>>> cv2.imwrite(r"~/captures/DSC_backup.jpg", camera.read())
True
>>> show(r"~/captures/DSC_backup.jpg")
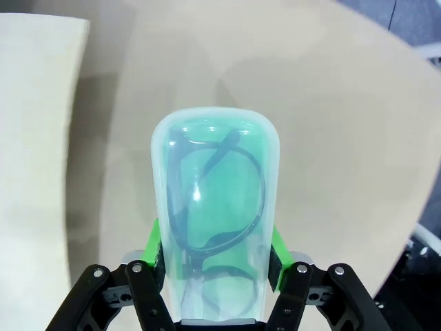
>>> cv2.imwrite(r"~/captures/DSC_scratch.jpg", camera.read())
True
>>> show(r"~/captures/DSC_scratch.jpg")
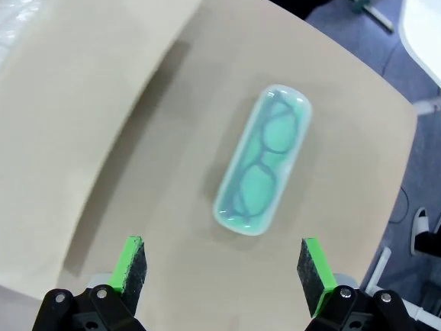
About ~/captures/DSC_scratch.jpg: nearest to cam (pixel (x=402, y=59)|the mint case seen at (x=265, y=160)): the mint case seen at (x=265, y=160)
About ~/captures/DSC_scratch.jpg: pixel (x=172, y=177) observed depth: 28.4cm
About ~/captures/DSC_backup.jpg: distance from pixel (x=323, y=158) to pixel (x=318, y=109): 4.3cm
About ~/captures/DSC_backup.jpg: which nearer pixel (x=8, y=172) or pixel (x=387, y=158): pixel (x=8, y=172)
